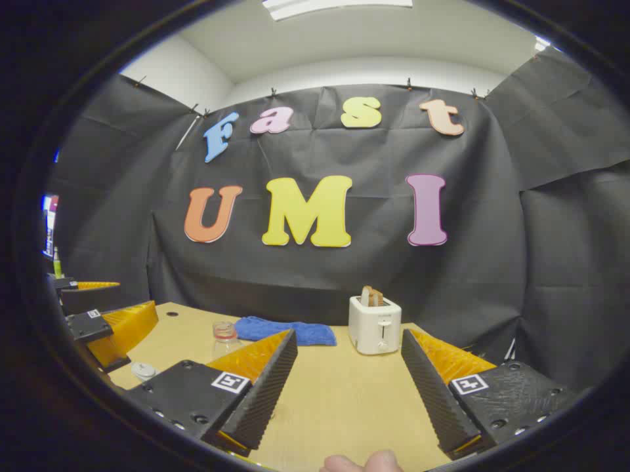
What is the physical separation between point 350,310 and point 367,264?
200 millimetres

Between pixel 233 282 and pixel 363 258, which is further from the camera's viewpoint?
pixel 233 282

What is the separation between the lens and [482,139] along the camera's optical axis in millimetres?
648

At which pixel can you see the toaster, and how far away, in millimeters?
(375, 324), 492 millimeters

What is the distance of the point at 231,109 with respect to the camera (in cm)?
121.1

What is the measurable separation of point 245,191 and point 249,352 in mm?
950

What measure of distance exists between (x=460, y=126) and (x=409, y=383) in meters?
1.209

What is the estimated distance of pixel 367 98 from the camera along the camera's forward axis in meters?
0.937

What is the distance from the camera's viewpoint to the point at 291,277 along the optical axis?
80.0 cm

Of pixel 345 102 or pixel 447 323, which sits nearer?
pixel 447 323

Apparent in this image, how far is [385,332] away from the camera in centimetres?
48.6

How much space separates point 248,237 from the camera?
34.69 inches

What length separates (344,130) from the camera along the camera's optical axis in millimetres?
906

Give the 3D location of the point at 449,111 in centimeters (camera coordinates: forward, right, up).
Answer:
(77.3, 67.8, 79.4)

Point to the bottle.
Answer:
(224, 337)

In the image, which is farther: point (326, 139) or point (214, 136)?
point (214, 136)

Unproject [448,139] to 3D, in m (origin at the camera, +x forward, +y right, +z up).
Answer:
(0.738, 0.594, 0.525)

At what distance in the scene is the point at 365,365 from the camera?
17.42 inches

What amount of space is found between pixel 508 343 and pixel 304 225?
97.9cm
